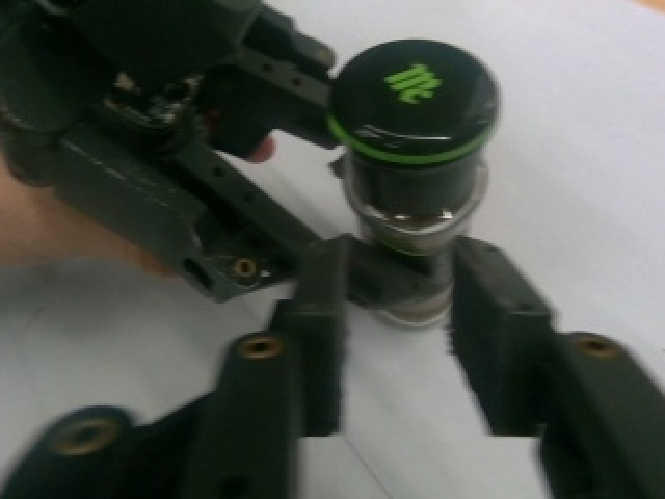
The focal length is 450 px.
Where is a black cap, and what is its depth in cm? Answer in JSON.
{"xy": [412, 117], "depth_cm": 10.1}
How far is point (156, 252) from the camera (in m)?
0.115
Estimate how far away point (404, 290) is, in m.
0.140
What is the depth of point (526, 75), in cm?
25.6
